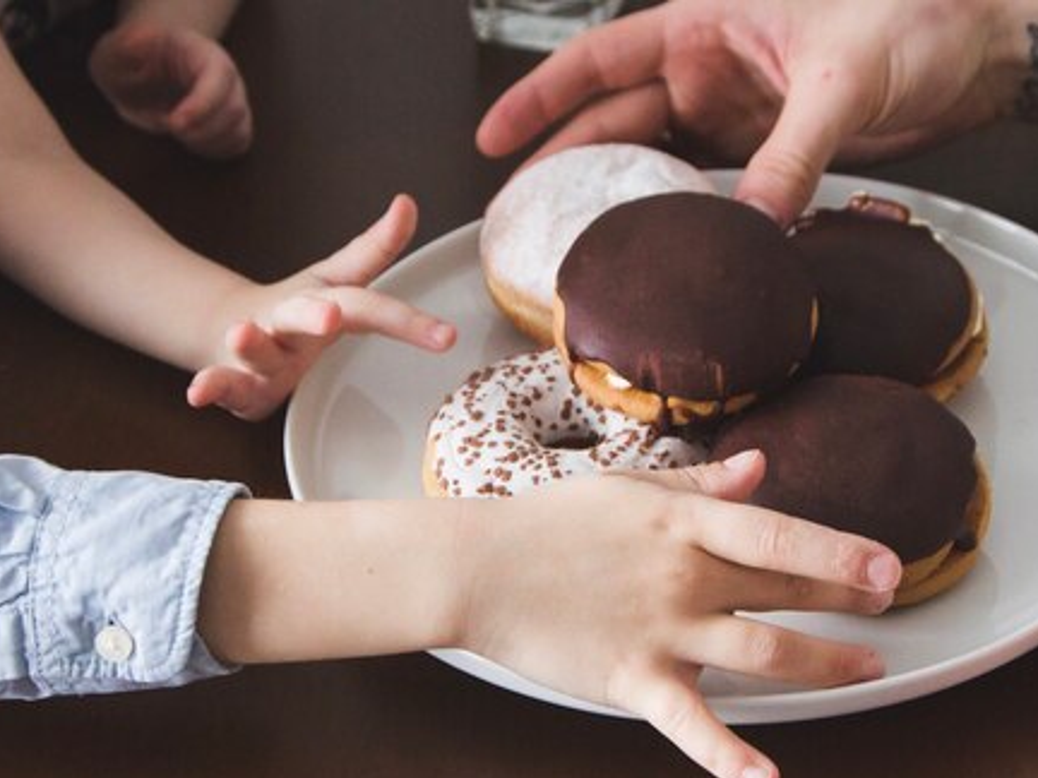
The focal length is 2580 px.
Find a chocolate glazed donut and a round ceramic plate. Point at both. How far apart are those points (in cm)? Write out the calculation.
Chocolate glazed donut: at (873, 471), depth ≈ 72.6 cm
Round ceramic plate: at (1019, 409), depth ≈ 81.4 cm
Difference in the image plane ≈ 5.9 cm
Depth difference = 81.4 - 72.6 = 8.8 cm
Total distance = √(difference in the image plane² + depth difference²) = √(5.9² + 8.8²) = 10.6 cm
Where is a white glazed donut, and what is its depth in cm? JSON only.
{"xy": [537, 433], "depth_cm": 79.3}
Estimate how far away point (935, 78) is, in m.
0.91
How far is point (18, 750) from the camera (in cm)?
70.6
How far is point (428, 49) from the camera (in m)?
1.01
